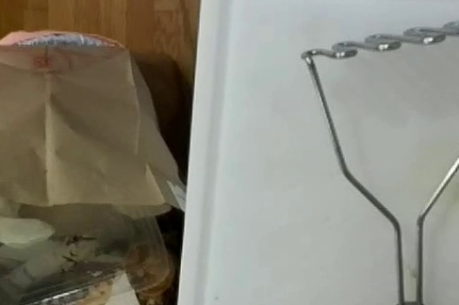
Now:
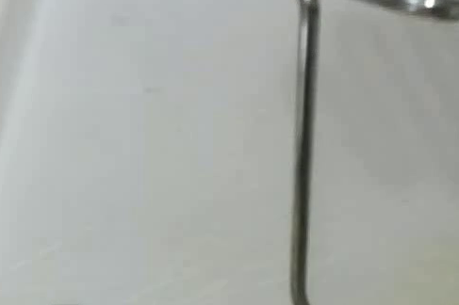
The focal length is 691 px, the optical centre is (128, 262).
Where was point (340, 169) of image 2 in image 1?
[359, 122]
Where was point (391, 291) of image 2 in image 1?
[403, 171]
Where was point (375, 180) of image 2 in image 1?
[377, 122]
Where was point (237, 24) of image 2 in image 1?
[297, 75]
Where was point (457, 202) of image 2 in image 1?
[420, 123]
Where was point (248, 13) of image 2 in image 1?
[300, 70]
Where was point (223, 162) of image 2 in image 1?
[307, 131]
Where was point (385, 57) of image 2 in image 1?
[363, 71]
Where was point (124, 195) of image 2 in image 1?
[268, 155]
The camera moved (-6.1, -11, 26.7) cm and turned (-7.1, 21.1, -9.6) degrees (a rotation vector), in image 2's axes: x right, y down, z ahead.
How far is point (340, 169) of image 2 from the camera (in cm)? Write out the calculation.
In image 1: (359, 122)
Lens distortion: small
Without the rotation = (359, 122) rotated by (7.1, -21.1, 9.6) degrees = (126, 59)
Shift in x = 126 - 340 = -214 px
Pixels from centre = 126 - 128 = -2 px
Depth = (focal length · move right - pixels from centre · move ahead) / shift = (691 · (-6.1) - (-2) · 26.7) / (-214) = (-4215.1 - (-53.4)) / (-214) = -4161.7 / (-214) = 19.4 cm
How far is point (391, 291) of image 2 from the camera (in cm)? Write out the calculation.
In image 1: (403, 171)
Lens distortion: small
Without the rotation = (403, 171) rotated by (7.1, -21.1, 9.6) degrees = (156, 116)
Shift in x = 156 - 391 = -235 px
Pixels from centre = 156 - 128 = 28 px
Depth = (focal length · move right - pixels from centre · move ahead) / shift = (691 · (-6.1) - 28 · 26.7) / (-235) = (-4215.1 - 747.6) / (-235) = -4962.7 / (-235) = 21.1 cm
